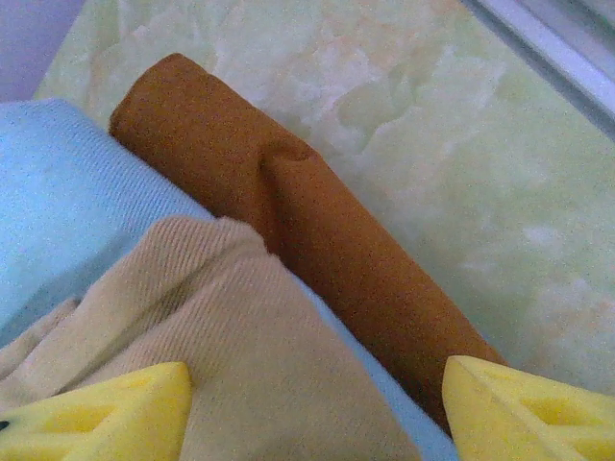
Operator: Give the pixel coordinates of a brown cloth. Not visible? Then just say "None".
Robot: 317,221
Operator: Give a pixel on a light blue cloth, and its distance along the optical axis in cm. Not visible? Then just say "None".
Robot: 77,182, 11.9 centimeters
Operator: Is pixel 40,434 farther from the camera than pixel 394,65, or is it the other way around?
Robot: pixel 394,65
